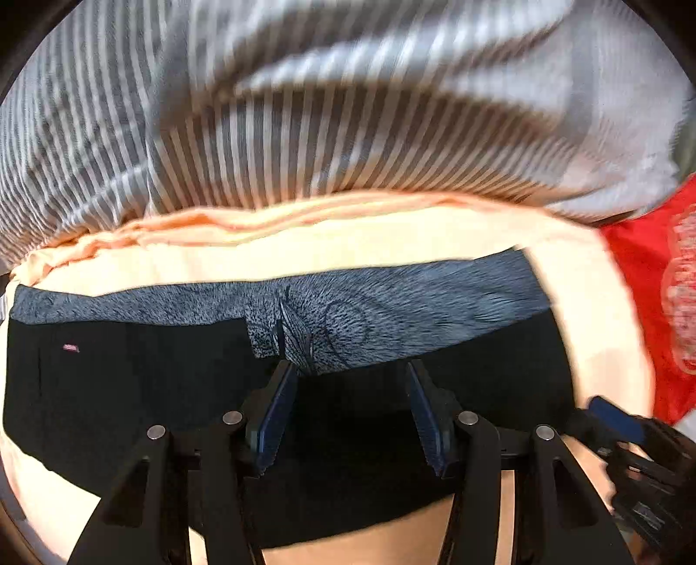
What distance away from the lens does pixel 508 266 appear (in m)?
0.240

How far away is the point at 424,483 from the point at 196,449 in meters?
0.150

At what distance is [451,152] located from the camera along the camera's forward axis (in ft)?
0.675

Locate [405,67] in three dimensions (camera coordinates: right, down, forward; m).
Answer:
(0.038, -0.155, 0.131)

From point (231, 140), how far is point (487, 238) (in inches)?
10.20

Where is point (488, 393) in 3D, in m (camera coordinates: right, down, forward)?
(0.107, 0.076, 0.177)

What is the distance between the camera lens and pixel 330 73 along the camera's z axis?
134 millimetres

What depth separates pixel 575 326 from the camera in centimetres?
22.4

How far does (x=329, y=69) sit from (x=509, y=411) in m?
0.281

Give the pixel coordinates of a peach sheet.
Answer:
(305, 252)

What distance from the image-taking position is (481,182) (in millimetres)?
242

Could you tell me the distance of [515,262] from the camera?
0.244 meters

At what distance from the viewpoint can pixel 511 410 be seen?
0.172 m

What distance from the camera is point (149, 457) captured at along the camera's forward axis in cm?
5.1

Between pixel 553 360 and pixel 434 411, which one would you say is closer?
pixel 434 411

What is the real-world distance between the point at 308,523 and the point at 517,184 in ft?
1.186

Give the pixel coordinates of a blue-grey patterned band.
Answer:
(392, 304)

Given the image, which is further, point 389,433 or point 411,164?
point 411,164

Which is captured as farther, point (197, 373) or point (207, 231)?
point (207, 231)
